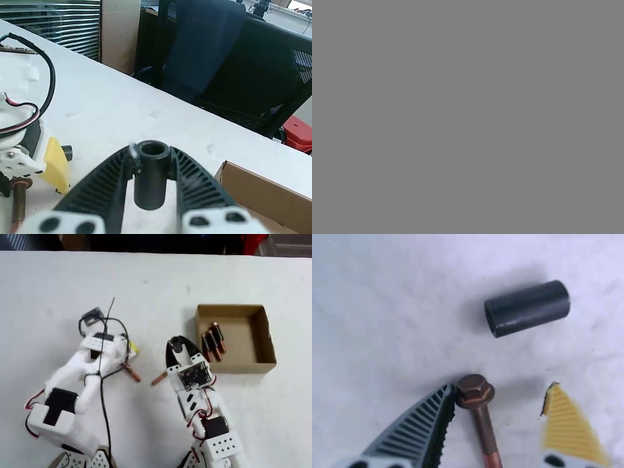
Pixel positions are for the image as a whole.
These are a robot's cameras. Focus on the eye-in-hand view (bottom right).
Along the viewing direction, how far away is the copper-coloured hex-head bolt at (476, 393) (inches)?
4.7 inches

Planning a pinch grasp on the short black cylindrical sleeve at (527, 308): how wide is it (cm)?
1.9 centimetres

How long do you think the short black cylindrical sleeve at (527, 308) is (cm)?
4.1 centimetres

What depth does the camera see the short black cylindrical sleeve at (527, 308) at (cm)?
10.7 centimetres

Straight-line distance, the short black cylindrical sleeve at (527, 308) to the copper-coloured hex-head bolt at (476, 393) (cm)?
5.1 centimetres

